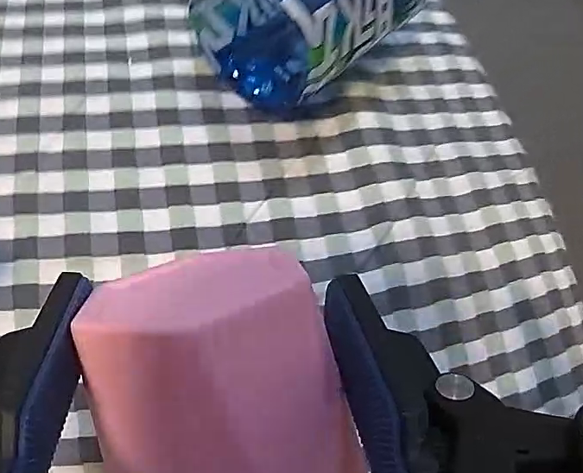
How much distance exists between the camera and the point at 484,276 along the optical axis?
0.227 m

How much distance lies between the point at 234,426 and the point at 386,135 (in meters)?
0.183

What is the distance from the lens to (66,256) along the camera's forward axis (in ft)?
0.604

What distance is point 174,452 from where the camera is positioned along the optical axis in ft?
0.284

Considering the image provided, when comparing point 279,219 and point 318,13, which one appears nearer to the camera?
point 318,13

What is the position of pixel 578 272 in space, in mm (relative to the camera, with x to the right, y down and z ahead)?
(319, 50, 529)

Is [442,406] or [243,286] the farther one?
[243,286]

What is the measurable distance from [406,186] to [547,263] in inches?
3.23

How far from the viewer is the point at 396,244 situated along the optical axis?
0.220 meters

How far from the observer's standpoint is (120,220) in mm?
196

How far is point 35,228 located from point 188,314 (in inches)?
4.89

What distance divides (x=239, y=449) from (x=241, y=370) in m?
0.014

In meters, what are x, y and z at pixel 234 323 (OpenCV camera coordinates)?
(-0.009, 0.015, 0.090)

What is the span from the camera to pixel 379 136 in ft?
0.791

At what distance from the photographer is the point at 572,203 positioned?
564 mm

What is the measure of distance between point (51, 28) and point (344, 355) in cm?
21.4

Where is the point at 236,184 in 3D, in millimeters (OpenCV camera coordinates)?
(-23, -21, 216)

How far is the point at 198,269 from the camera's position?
0.107m

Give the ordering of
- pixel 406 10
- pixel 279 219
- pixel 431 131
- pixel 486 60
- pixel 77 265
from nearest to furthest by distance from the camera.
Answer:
pixel 77 265 → pixel 279 219 → pixel 406 10 → pixel 431 131 → pixel 486 60

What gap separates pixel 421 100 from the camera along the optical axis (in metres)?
0.264

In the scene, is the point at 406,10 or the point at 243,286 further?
the point at 406,10

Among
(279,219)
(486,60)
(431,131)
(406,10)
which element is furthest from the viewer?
(486,60)

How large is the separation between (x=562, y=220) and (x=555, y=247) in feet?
1.152
